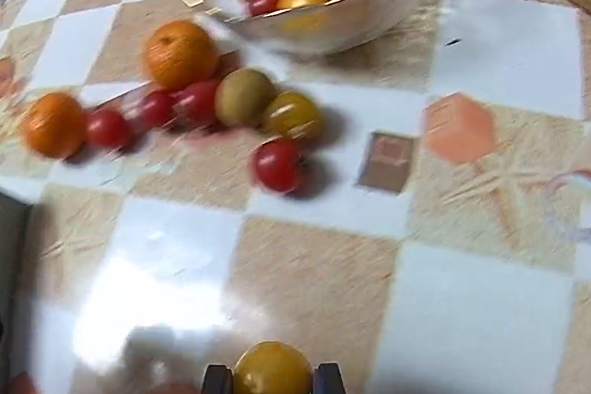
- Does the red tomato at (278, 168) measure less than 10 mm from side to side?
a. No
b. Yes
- a.
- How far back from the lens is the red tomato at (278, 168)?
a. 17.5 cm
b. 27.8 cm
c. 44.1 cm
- a.
